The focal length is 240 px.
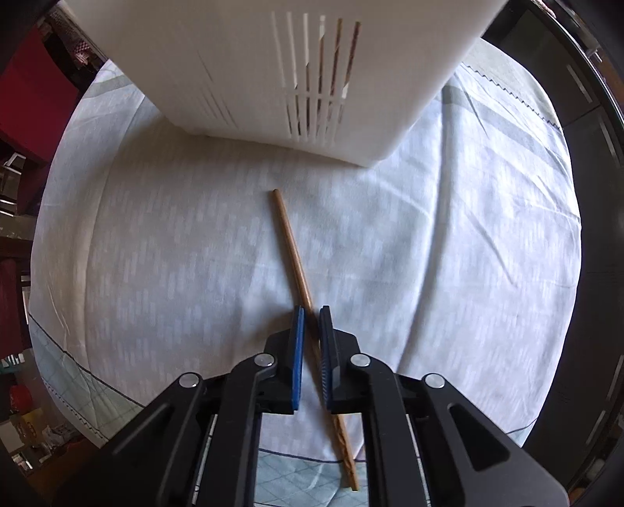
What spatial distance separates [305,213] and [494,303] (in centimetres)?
12.5

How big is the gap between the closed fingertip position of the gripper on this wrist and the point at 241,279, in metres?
0.04

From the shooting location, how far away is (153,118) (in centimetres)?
11.9

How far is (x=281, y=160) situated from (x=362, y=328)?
0.10 metres

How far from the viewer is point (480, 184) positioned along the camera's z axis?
116 mm

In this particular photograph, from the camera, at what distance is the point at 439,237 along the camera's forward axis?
115 millimetres

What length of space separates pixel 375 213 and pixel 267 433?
0.14 metres

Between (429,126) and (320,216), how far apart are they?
9.0 centimetres

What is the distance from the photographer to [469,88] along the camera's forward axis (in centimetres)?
11.9

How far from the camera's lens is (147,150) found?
118 millimetres

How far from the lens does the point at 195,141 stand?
0.12 metres

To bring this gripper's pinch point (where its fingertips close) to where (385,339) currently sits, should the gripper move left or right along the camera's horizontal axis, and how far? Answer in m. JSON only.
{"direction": "right", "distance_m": 0.038}

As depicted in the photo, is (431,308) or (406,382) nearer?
(406,382)

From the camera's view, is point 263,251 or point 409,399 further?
point 263,251

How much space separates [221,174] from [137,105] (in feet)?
0.37

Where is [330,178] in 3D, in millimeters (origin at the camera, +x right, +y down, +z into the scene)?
(10, -39, 116)

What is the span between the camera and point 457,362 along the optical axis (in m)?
0.11

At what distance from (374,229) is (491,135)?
121 millimetres

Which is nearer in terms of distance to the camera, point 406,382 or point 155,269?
point 406,382

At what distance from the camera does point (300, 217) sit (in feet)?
0.38

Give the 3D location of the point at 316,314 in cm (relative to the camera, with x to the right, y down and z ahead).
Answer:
(0.3, 2.8, 11.4)

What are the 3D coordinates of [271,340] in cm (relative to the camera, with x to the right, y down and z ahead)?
(-1.6, 3.5, 9.3)

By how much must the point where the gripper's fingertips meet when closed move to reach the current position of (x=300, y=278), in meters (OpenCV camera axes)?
(-0.004, -0.024, -0.017)

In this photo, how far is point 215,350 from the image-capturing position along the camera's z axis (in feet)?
0.37

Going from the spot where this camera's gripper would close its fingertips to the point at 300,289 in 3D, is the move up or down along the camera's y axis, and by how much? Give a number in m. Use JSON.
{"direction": "up", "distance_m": 0.019}
